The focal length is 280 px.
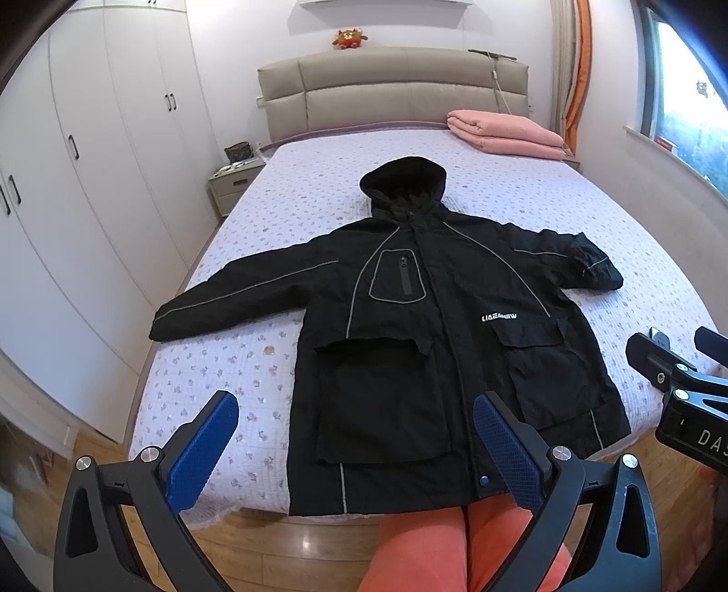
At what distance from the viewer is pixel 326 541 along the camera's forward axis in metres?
0.673

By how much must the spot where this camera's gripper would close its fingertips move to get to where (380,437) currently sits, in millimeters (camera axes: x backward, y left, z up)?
(-215, -31, -133)

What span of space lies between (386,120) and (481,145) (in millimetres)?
675

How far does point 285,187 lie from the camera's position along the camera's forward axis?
1.003 meters

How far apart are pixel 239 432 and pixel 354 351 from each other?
0.746ft

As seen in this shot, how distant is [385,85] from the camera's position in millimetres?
1380

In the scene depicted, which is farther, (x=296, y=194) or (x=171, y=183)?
(x=171, y=183)

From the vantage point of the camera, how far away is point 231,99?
152.4 centimetres

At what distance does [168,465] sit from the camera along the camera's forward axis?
0.207ft

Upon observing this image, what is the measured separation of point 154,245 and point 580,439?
178.8 cm

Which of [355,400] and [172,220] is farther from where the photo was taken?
[172,220]

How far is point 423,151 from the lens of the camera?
3.946 feet

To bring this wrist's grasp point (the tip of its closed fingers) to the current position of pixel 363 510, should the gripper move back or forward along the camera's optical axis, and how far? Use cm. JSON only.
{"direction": "forward", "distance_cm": 15.5}

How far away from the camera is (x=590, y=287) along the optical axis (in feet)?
1.562

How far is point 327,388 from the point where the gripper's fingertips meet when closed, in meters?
0.283

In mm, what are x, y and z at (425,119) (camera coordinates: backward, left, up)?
(-1502, -448, 1254)

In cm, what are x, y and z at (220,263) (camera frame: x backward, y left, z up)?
(-69.8, 37.3, 13.0)

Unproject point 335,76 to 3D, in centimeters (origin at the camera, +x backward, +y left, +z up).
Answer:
(-134.0, 14.4, 150.9)

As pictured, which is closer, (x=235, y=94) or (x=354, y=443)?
(x=354, y=443)

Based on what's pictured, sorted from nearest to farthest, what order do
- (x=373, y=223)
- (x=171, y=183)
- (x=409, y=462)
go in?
(x=409, y=462)
(x=373, y=223)
(x=171, y=183)

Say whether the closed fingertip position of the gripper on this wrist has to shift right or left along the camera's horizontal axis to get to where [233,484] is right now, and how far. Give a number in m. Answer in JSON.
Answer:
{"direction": "left", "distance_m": 0.187}

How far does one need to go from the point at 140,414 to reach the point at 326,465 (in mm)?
403

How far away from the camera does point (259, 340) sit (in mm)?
506

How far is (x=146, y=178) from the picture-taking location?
1.071 m

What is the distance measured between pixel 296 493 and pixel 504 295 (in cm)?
48.5

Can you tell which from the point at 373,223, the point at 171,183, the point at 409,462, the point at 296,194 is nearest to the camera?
the point at 409,462

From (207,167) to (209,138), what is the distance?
9.81 inches
